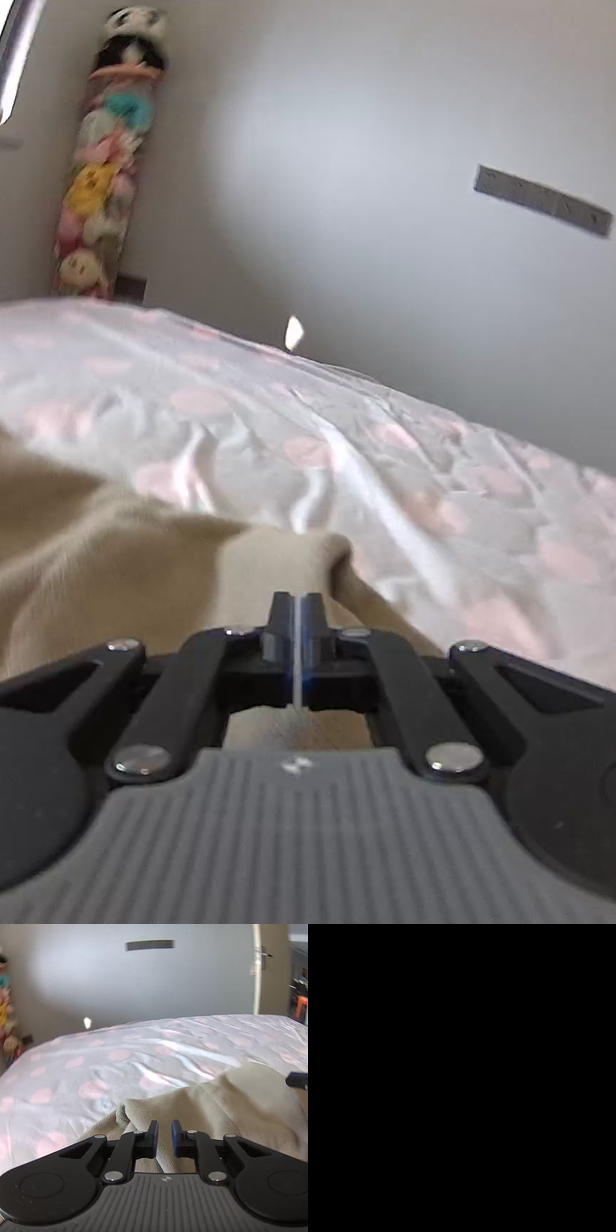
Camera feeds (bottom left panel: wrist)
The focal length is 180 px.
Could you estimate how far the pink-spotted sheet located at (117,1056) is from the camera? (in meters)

0.523 m

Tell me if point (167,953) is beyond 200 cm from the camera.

No

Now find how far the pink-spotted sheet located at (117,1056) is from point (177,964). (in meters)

1.320 m

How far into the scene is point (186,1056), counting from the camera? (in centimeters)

48.6 cm

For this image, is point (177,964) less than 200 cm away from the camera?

Yes

